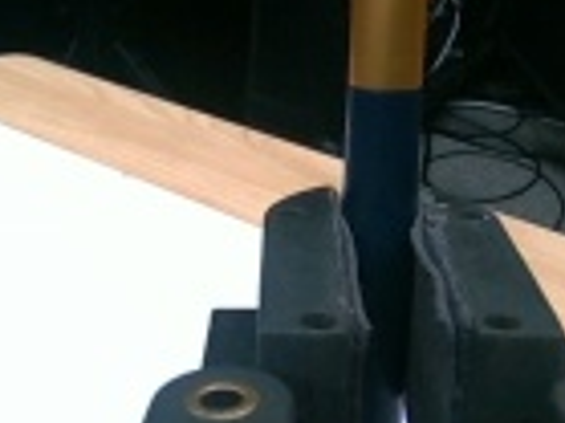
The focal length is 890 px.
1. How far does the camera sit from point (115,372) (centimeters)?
Somewhere near 30.3 centimeters.
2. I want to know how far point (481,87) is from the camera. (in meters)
The depth is 1.988 meters.
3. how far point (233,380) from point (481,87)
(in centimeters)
198.8 centimeters
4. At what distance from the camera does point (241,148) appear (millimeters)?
Approximately 470 millimeters.
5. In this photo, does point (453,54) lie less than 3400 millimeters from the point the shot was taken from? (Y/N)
Y
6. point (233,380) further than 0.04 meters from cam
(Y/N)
Y
